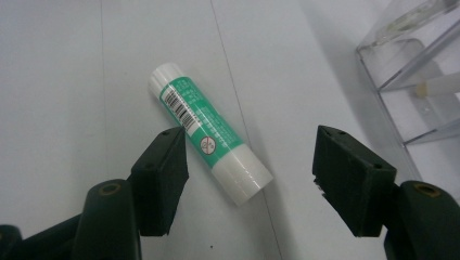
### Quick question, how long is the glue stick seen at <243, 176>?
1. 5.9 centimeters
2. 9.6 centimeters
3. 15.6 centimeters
2

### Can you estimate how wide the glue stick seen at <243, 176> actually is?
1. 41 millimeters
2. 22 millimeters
2

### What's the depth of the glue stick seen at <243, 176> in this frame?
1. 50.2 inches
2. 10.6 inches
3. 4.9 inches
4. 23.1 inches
3

